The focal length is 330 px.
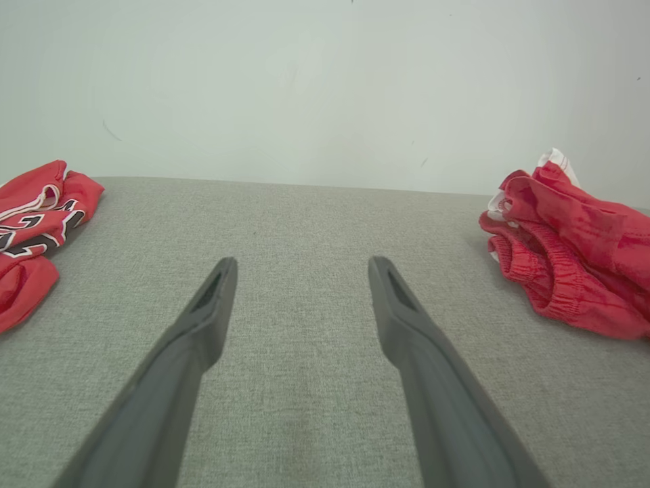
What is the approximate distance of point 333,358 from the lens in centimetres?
19.1

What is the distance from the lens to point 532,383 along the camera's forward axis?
19.8 cm

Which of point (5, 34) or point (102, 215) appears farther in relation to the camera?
point (5, 34)

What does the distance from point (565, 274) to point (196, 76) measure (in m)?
0.54

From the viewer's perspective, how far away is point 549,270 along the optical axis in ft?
0.81

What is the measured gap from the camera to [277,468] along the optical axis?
14.1 cm

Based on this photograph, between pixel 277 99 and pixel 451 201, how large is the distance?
31.9 centimetres

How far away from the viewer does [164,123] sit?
0.53 meters

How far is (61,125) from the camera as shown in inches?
19.78

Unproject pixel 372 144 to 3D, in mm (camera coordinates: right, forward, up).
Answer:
(83, 594, 177)

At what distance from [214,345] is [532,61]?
69.3 centimetres

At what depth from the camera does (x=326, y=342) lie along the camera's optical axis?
0.20 metres

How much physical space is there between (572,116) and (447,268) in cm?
54.2

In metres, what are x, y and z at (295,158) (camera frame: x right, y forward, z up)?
(-0.053, 0.585, 0.152)

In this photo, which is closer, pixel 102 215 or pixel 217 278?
pixel 217 278

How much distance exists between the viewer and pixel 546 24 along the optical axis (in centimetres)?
53.7

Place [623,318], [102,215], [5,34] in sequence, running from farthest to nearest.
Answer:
[5,34], [102,215], [623,318]

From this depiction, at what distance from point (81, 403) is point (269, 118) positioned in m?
0.50

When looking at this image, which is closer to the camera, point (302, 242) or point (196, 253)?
point (196, 253)

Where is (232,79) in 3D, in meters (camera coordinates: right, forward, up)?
(-0.147, 0.512, 0.261)

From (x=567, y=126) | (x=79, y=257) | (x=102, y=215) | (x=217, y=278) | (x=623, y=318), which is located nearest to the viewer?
(x=217, y=278)

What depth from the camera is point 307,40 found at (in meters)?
0.50

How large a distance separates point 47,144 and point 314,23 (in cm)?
48.6
